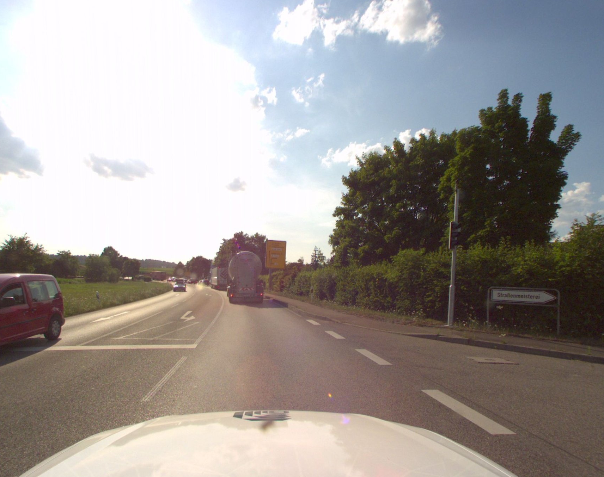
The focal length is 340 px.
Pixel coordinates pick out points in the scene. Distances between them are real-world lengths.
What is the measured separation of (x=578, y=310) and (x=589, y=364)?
131 inches

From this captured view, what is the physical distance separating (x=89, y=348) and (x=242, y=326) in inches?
201

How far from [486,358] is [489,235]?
8524mm

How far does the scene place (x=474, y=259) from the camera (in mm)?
12285

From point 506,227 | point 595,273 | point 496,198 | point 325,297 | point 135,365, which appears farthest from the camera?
point 325,297

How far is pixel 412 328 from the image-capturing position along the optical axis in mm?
11263

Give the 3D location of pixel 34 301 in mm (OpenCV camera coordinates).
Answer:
(-6448, 1470, 7311)

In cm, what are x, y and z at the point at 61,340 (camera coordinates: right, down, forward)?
(-675, 278, 849)

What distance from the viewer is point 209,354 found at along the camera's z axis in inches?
270

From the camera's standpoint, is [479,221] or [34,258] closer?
[479,221]

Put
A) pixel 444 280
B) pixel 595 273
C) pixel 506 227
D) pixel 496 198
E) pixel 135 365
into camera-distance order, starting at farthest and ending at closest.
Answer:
pixel 496 198
pixel 506 227
pixel 444 280
pixel 595 273
pixel 135 365

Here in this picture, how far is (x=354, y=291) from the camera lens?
1780 centimetres

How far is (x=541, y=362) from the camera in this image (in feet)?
24.5

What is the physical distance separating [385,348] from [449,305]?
468 centimetres

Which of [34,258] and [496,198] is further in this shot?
[34,258]

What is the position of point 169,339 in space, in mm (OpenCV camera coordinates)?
(-3662, 2728, 8722)

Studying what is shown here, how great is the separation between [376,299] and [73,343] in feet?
38.5

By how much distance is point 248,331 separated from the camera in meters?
10.5

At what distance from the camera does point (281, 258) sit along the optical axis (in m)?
43.4

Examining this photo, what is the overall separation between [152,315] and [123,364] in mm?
10205

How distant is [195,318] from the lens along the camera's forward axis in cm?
1406

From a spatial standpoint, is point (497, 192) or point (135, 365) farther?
point (497, 192)

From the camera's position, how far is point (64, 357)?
6.35 meters
